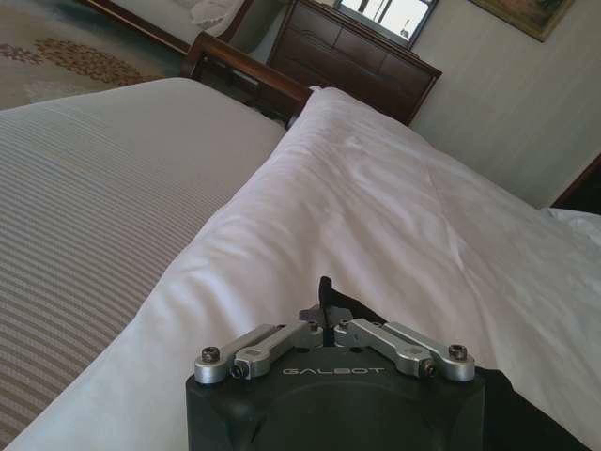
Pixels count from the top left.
> Please report the distance between the lens and the spot at pixel (470, 225).
About 709 mm
> Depth reading at the striped mattress at (94, 207)?
About 546 mm
> How far off is the striped mattress at (94, 207) from the spot at pixel (470, 225)?
About 653 mm
> I'd like to know how much farther the spot at pixel (428, 33) is than the spot at pixel (94, 260) from where the camera is.
About 2414 mm
> Between the spot at pixel (521, 381) and the spot at pixel (55, 91), what's closest to the camera?
The spot at pixel (521, 381)
> If you measured from the camera, would the spot at pixel (502, 324) or the spot at pixel (122, 174) be closer?
The spot at pixel (502, 324)
> Next, the distance between the spot at pixel (55, 91) and the spot at pixel (122, 174).
About 1466 mm
